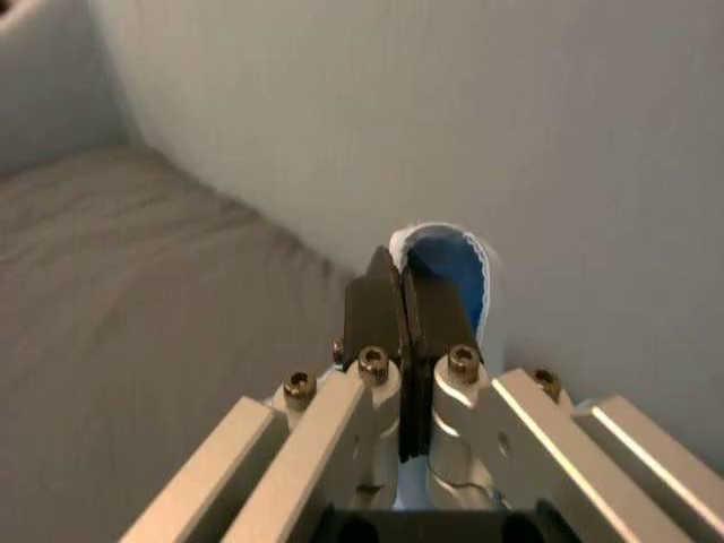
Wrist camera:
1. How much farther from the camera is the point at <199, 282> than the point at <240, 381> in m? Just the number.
0.12
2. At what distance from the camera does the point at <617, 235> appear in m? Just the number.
0.36
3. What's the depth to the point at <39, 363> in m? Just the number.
0.44
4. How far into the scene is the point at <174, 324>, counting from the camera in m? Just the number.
0.49
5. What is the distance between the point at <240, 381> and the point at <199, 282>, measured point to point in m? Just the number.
0.18
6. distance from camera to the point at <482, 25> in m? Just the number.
0.38
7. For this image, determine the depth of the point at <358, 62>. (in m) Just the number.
0.49
